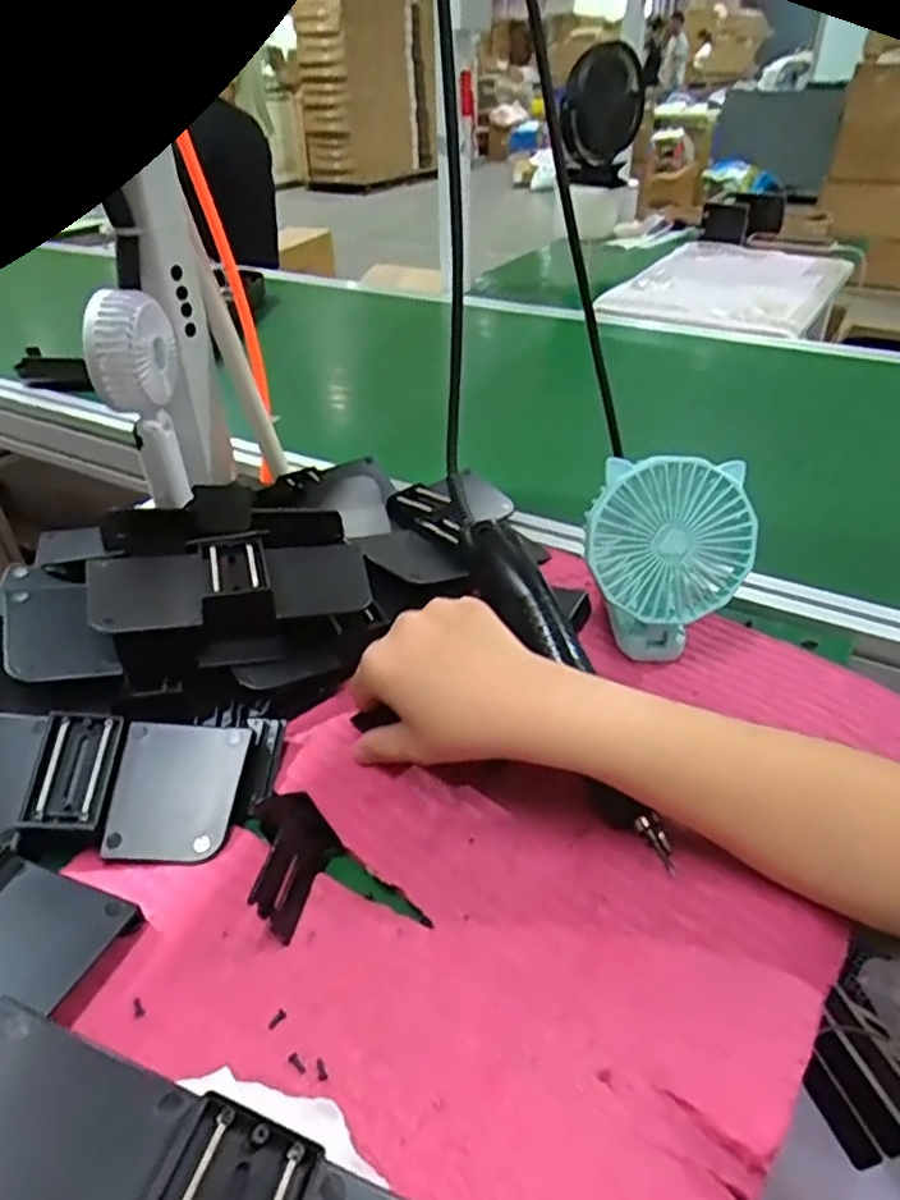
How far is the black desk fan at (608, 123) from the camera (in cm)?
158.1
